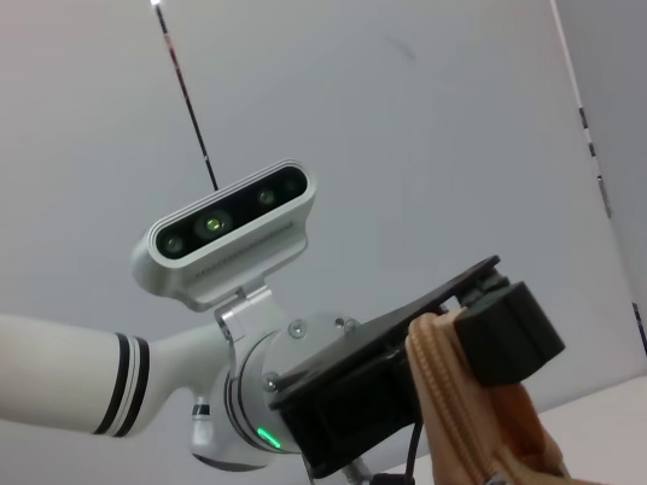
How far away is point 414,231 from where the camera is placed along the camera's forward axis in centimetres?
79.4

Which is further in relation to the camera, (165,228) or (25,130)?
(25,130)

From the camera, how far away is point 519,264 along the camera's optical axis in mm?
814

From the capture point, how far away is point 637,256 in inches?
31.17

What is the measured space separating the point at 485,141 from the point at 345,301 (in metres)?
0.230

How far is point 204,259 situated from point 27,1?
1.737 feet

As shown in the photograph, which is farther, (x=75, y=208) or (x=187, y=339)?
(x=75, y=208)

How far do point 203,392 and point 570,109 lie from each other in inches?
22.13

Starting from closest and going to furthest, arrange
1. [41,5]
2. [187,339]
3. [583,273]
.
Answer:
[187,339] < [41,5] < [583,273]

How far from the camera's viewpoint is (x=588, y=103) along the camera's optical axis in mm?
790

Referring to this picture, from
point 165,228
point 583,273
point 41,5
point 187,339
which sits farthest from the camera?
point 583,273

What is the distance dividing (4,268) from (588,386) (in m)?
0.640

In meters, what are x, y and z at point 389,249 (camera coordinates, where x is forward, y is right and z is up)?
(0.792, 0.071, -0.007)

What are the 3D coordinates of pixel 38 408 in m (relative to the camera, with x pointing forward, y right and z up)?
(0.377, -0.146, -0.085)

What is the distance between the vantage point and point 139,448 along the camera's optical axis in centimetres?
77.9

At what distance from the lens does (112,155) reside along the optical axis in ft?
2.426

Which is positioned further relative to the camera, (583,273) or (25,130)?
(583,273)

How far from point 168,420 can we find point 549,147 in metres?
0.506

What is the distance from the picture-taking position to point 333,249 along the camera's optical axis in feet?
2.569

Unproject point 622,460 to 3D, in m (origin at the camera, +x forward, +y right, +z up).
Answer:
(0.663, 0.265, -0.193)

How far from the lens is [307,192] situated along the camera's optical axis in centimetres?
32.8

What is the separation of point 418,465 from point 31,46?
0.578 metres

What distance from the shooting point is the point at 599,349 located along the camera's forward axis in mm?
833
